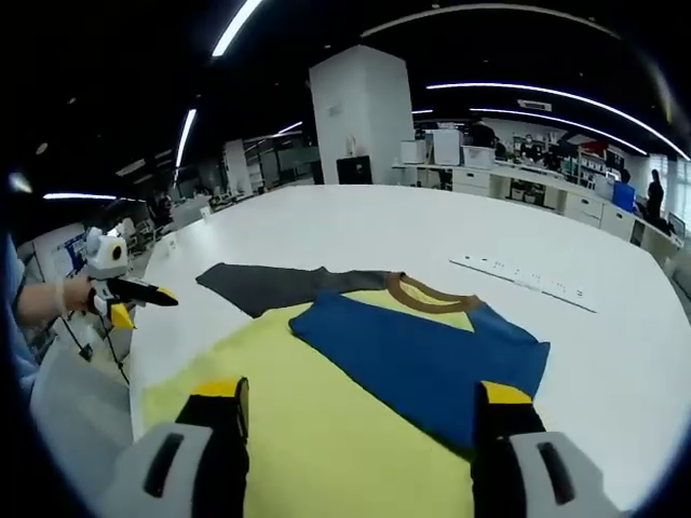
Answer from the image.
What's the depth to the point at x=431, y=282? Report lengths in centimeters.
Approximately 33.7cm.
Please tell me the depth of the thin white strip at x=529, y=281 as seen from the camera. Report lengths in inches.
The depth is 11.6in.
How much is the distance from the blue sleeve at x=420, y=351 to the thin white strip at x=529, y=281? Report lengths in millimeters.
237mm
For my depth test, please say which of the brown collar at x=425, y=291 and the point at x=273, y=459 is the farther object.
The brown collar at x=425, y=291 is deeper.
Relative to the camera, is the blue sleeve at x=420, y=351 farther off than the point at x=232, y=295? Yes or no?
No
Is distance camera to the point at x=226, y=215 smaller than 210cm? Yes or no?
Yes
